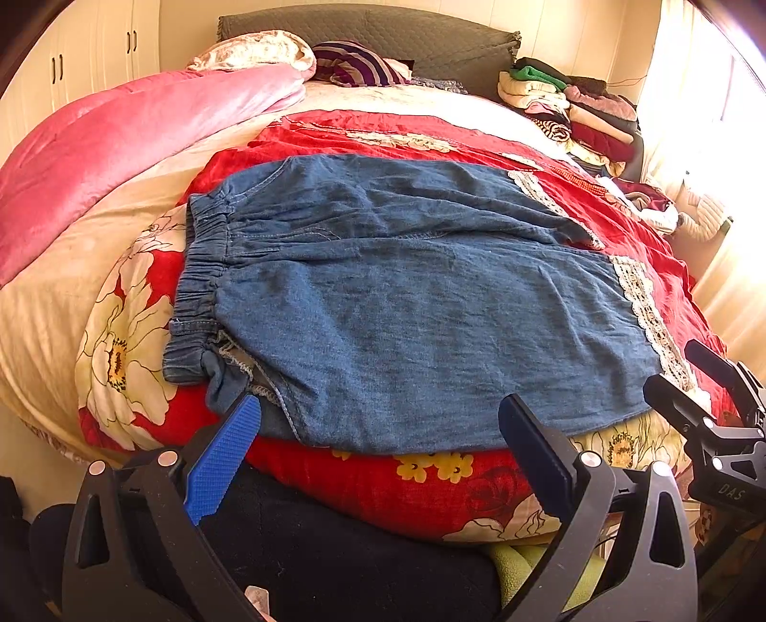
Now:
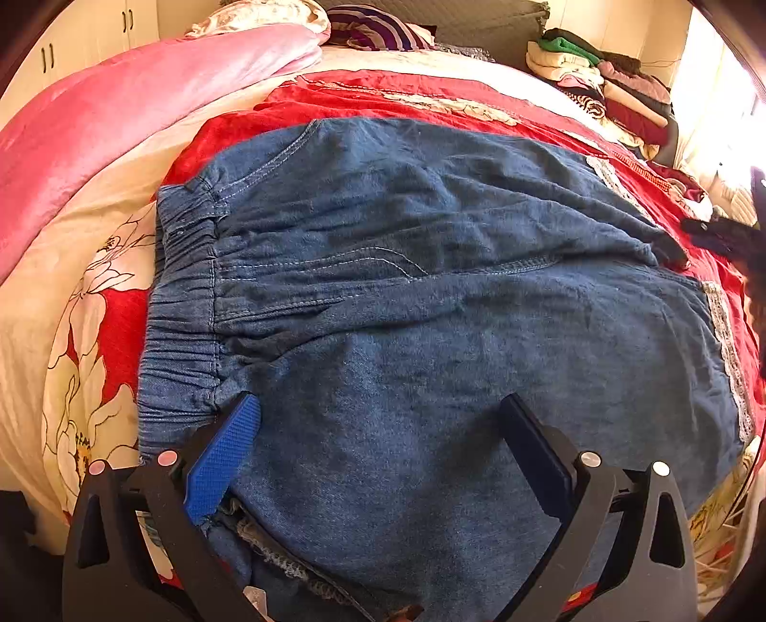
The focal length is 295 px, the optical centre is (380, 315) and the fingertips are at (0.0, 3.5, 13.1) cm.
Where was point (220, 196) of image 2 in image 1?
[229, 201]
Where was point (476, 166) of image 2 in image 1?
[393, 182]
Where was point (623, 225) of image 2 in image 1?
[518, 214]
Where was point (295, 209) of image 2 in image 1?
[273, 208]
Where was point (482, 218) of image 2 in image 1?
[382, 211]
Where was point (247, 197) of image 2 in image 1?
[246, 203]
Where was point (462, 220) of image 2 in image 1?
[367, 211]
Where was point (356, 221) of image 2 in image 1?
[307, 216]
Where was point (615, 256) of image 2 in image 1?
[501, 234]
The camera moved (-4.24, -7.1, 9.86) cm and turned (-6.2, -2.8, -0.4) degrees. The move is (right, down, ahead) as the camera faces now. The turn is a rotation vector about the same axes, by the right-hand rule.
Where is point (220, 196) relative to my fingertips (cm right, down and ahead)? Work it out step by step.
Same point in image 1: (229, 201)
Lens distortion: too large to triangulate
Depth ≈ 14.7 cm
Right of the camera ≈ -9.6 cm
Down from the camera ≈ -7.2 cm
Offset = (right, down, depth) - fingertips = (-9.6, -7.2, 14.7) - (0.0, 3.5, 13.1) = (-9.6, -10.7, 1.6) cm
Between the fingers? no
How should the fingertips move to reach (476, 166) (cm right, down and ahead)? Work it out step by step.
Same point in image 1: (393, 182)
Lens distortion: too large to triangulate
Depth ≈ 19.6 cm
Right of the camera ≈ 7.3 cm
Down from the camera ≈ -11.4 cm
Offset = (right, down, depth) - fingertips = (7.3, -11.4, 19.6) - (0.0, 3.5, 13.1) = (7.3, -14.9, 6.5) cm
Between the fingers? no
